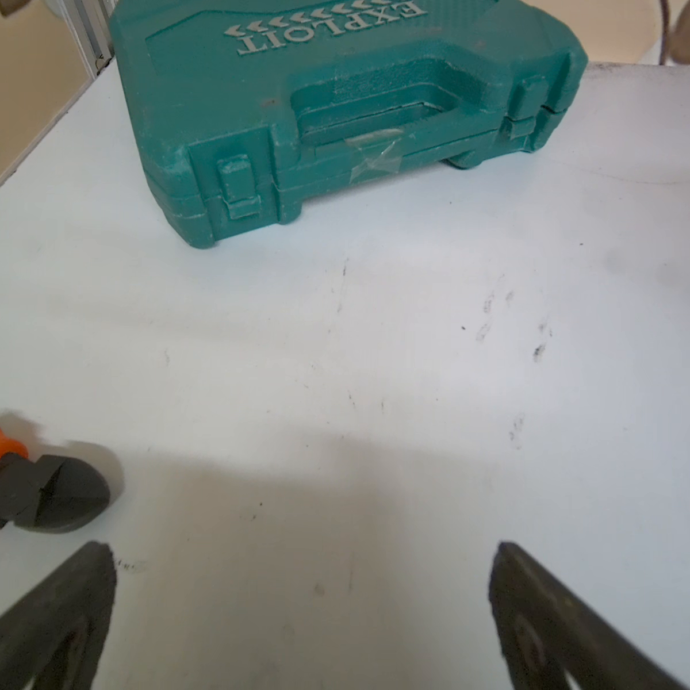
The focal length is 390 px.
Question: I'd like to know the vertical offset, gripper frame, from my fingers' line to the tool case @ x=286, y=102. Answer in a sentence.
Answer: The TCP, moving up or down in the tool frame to center on the tool case @ x=286, y=102, needs to go 10.2 centimeters up.

Question: Would moving the gripper 25 centimeters in its pointing direction leave it still before the tool case @ x=286, y=102?
Answer: No.

